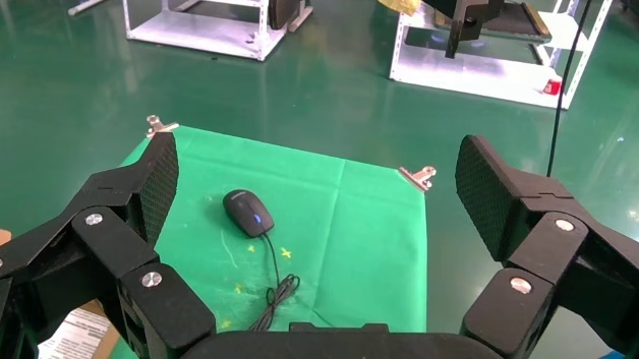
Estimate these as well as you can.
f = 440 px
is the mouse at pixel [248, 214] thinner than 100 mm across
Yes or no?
yes

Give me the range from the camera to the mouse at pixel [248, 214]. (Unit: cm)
71.2 cm

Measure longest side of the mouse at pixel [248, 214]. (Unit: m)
0.088 m

